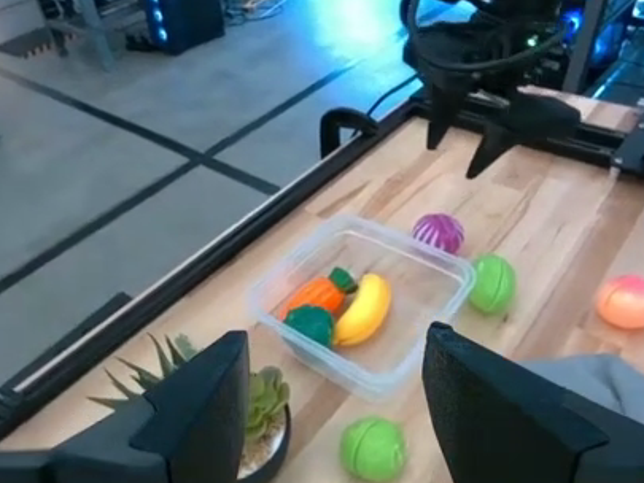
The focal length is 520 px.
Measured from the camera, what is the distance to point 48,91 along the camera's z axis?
121.85 inches

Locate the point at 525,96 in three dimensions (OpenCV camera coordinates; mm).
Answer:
(176, -126, 464)

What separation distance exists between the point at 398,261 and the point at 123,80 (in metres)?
3.05

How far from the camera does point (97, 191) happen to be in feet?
7.37

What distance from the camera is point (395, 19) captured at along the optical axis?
362.6cm

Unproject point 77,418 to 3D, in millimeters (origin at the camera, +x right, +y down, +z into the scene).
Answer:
(-232, 168, 464)

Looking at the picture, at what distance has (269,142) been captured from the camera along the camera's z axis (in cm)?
249.5

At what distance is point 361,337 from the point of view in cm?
50.7

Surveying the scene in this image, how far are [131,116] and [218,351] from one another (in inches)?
116.80

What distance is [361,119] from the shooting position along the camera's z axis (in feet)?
2.61

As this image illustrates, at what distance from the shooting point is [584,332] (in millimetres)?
517

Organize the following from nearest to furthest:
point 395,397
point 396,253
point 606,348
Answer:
1. point 395,397
2. point 606,348
3. point 396,253

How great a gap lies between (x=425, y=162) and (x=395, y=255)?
0.20 meters

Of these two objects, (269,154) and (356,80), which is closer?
(269,154)

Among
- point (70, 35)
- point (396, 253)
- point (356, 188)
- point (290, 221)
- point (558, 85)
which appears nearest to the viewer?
point (396, 253)

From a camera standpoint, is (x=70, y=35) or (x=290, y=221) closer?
(x=290, y=221)

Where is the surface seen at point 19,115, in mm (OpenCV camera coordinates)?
(-1750, -733, 2870)

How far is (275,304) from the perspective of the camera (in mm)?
565

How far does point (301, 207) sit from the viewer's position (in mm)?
695

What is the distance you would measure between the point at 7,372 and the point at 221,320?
52.77 inches

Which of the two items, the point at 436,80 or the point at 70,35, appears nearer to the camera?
the point at 436,80

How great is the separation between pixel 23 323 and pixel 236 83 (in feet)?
6.17
